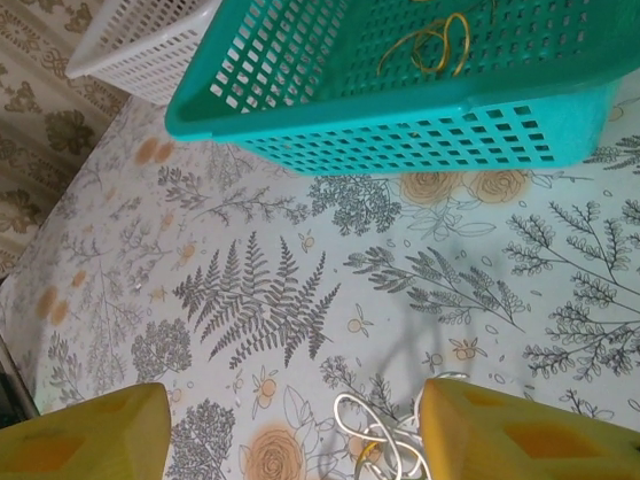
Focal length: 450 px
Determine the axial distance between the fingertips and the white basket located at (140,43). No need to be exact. around 35cm
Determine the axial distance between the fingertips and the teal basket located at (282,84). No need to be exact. around 29cm
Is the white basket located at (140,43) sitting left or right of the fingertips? left
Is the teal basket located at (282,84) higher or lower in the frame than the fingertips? higher
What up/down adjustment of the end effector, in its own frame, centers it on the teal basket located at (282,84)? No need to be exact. up by 3cm
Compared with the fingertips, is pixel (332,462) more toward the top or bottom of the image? bottom
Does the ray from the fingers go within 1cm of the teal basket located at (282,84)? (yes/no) no
